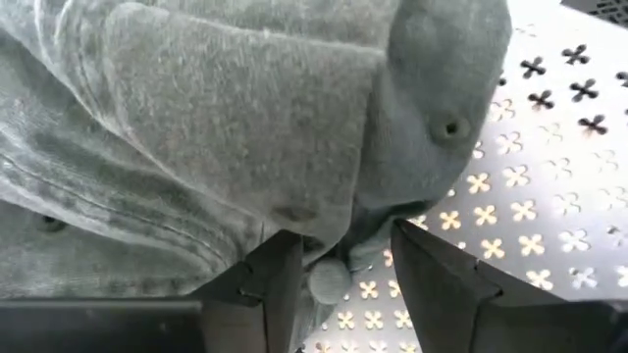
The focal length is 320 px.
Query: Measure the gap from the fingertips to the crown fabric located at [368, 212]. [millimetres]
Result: Around 17 millimetres to the crown fabric located at [368, 212].
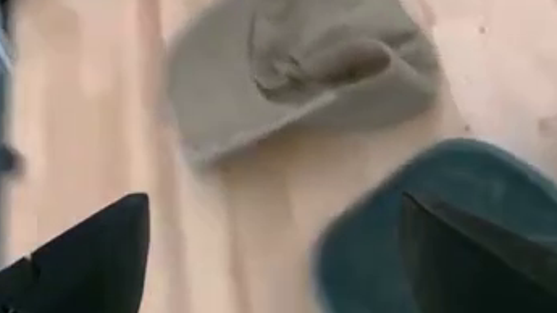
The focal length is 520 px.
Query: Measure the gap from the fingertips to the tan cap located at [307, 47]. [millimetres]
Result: Around 323 millimetres to the tan cap located at [307, 47].
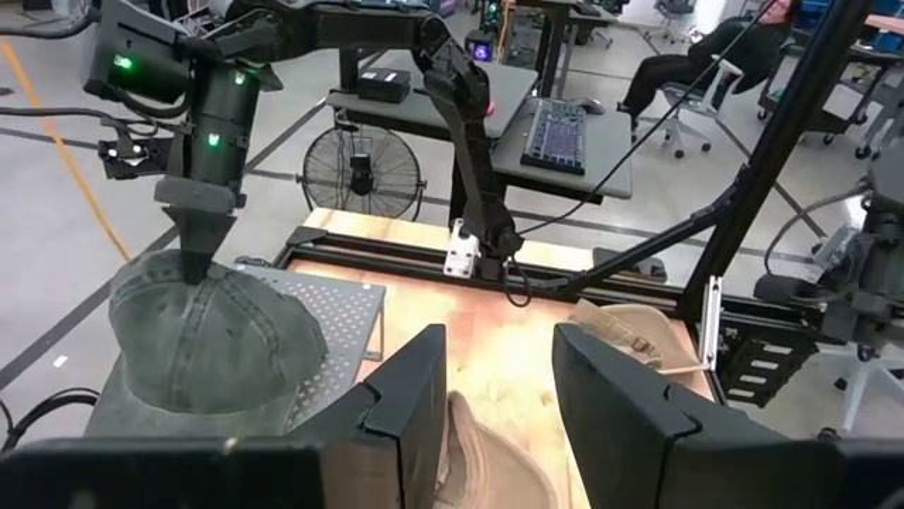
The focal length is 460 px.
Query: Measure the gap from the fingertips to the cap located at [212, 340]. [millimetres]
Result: Around 357 millimetres to the cap located at [212, 340].
